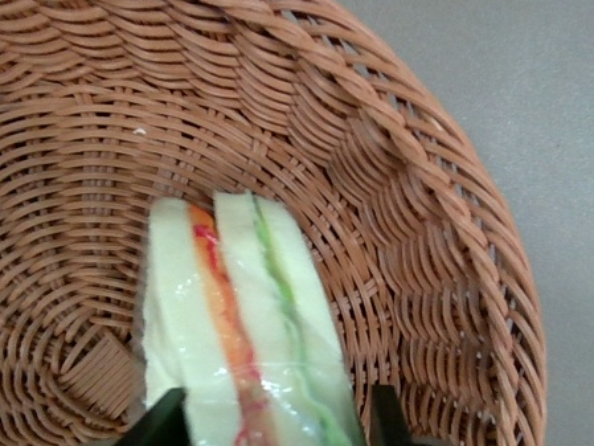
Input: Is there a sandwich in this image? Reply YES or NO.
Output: YES
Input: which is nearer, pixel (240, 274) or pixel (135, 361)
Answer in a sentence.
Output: Between pixel (240, 274) and pixel (135, 361), the one that comes first in depth is pixel (240, 274).
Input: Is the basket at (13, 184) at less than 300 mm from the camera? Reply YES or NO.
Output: YES
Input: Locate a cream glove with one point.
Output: I'd need a view that shows the cream glove, and this one doesn't.
